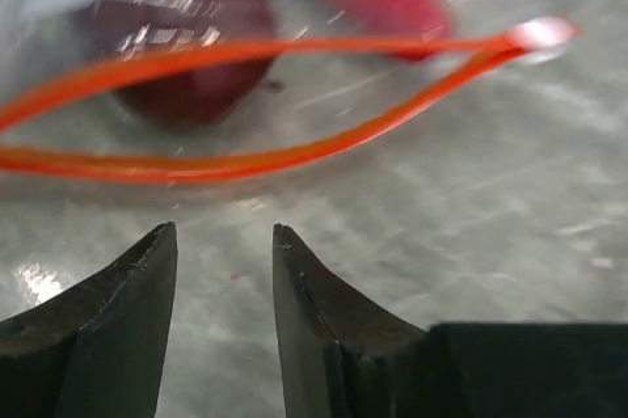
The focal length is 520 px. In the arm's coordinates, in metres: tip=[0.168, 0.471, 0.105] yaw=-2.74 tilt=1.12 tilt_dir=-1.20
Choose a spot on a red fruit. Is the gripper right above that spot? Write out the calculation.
Red fruit: at (220, 9)
Where the gripper would land: (220, 261)
Gap right in the image ≈ -0.002 m
Gap up in the image ≈ 0.093 m
Image right, in the arm's axes = (cos(yaw), sin(yaw)) = (cos(-2.74), sin(-2.74)) = (-0.920, -0.391)
Image up, in the arm's axes = (-sin(yaw), cos(yaw)) = (0.391, -0.920)
Move = gap right * image right + gap up * image up = -0.002 * (-0.920, -0.391) + 0.093 * (0.391, -0.920) = (0.038, -0.085) m
New position = tip + move = (0.168, 0.471) + (0.038, -0.085) = (0.206, 0.386) m
Length of the move = sqrt(0.038^2 + (-0.085)^2) = 0.093 m
Lined up (within 0.02 m)? 0.093 >= 0.02, so no
